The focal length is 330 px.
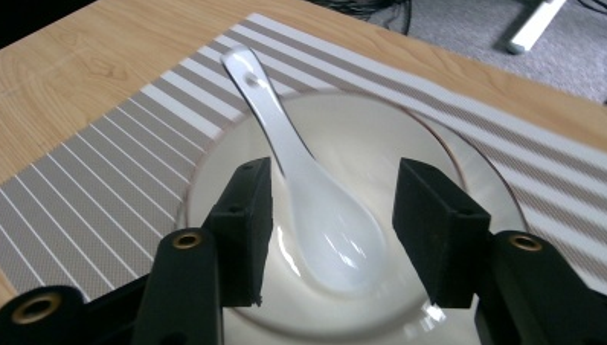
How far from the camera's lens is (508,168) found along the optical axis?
22.3 cm

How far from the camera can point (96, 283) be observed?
19.6 cm

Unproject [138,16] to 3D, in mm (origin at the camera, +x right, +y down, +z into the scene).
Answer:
(-187, -177, 370)

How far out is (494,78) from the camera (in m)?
0.273

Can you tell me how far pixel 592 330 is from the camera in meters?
0.048

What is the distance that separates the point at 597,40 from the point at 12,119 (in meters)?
1.679

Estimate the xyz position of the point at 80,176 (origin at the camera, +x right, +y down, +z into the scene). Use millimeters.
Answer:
(-166, 3, 244)

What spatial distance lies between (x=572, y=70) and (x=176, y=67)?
4.445ft

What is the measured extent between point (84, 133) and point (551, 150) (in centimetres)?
35.4

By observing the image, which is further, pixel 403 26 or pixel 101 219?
pixel 403 26

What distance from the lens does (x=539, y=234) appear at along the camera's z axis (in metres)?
0.196

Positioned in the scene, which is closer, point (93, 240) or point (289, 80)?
point (93, 240)

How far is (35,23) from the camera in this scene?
27.64 inches

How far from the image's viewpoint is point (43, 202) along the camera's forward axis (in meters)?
0.232

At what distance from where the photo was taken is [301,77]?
29.0cm

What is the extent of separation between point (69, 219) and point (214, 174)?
145 millimetres

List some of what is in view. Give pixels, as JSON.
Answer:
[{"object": "spoon", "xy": [284, 141]}]

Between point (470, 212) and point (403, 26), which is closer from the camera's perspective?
point (470, 212)
